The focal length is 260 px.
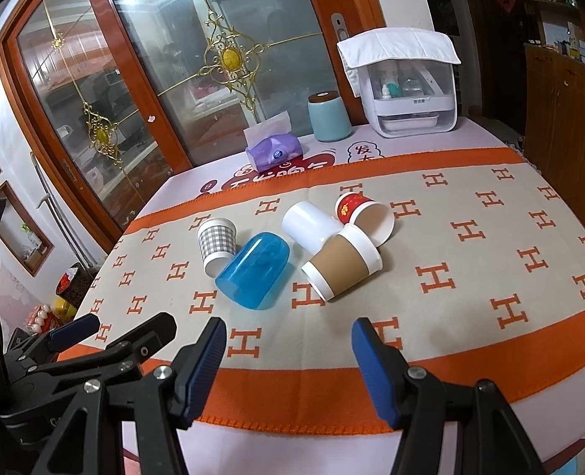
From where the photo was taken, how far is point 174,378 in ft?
0.24

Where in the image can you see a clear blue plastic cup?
(254,271)

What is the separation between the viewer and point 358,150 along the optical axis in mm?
613

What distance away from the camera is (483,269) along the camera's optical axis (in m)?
0.27

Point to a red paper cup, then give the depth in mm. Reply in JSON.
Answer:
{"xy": [366, 213], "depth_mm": 336}

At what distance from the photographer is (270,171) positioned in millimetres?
653

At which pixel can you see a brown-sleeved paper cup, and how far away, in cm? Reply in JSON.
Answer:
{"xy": [342, 268], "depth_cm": 29.1}

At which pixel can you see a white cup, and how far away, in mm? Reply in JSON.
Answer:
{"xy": [308, 226], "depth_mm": 365}

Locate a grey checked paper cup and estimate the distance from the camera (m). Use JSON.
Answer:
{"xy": [216, 242], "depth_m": 0.391}

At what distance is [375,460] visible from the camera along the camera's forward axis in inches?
6.42

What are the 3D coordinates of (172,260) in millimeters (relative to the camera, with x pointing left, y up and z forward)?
(251, -45, 493)

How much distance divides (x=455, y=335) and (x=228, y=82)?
34.35 inches

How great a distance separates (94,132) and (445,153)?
1.30 meters

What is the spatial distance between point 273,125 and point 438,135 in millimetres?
442

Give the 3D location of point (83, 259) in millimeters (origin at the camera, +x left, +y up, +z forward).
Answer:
(1317, -112, 1215)

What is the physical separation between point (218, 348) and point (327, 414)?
0.606 ft

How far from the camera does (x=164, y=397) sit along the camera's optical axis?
0.06 meters

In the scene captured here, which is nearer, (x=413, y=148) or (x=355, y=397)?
(x=355, y=397)

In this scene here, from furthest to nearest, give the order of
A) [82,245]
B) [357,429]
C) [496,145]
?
1. [82,245]
2. [496,145]
3. [357,429]

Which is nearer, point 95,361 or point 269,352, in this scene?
point 95,361

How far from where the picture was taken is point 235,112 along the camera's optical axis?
2.585ft

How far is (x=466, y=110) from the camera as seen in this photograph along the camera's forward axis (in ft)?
7.04
